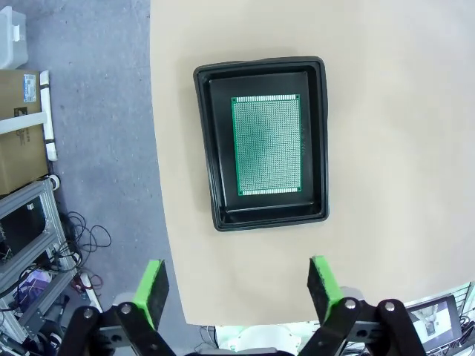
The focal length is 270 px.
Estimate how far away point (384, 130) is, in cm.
30.5
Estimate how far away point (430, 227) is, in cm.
34.9
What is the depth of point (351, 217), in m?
0.344
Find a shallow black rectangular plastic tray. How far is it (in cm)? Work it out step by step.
Position in the image: (220, 81)
Edges: (205, 148), (327, 137)
Apparent size = √((327 - 205)² + (148 - 137)²) = 122 px
Actual size ≈ 13.4 cm
Distance from the camera = focal length × actual size / apparent size = 270 × 13.4 / 122 = 29.7 cm
